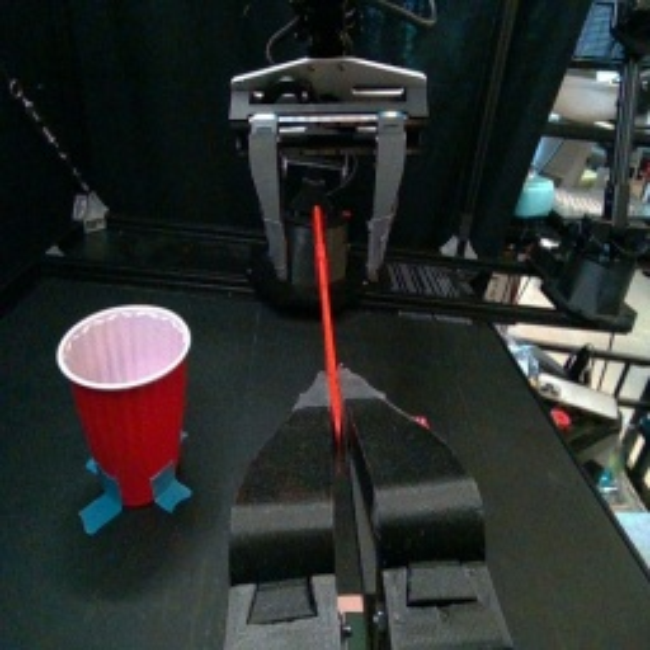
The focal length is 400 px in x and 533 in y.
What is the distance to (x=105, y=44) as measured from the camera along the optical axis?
2.334 feet

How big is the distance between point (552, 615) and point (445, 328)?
0.373 m

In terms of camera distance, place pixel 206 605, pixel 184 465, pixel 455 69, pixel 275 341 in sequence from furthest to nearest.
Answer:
pixel 455 69
pixel 275 341
pixel 184 465
pixel 206 605

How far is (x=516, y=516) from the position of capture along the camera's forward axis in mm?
408

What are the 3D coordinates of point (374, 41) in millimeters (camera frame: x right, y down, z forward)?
(89, -396, 729)

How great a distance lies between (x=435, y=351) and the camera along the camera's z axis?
608mm

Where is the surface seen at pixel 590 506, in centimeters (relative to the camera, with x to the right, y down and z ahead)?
(28.7, 14.6, 42.8)

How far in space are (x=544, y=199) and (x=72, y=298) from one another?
37.42 inches

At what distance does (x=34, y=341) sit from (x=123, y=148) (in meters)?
0.386

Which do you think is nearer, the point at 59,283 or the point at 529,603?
the point at 529,603

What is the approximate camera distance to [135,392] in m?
0.299

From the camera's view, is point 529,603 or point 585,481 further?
point 585,481

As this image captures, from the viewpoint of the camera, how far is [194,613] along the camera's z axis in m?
0.305

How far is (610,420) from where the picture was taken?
32.67 inches

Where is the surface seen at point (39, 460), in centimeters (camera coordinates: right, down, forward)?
(-28.1, 9.8, 38.6)

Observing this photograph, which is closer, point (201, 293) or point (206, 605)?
point (206, 605)

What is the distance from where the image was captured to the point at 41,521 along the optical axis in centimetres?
34.2

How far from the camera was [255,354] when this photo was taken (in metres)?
0.551

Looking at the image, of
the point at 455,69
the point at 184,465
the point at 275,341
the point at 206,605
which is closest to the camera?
the point at 206,605

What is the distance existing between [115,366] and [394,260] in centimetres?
58.9

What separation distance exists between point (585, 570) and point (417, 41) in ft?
2.219

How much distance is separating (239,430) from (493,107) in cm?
65.1

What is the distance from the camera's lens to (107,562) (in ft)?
1.065
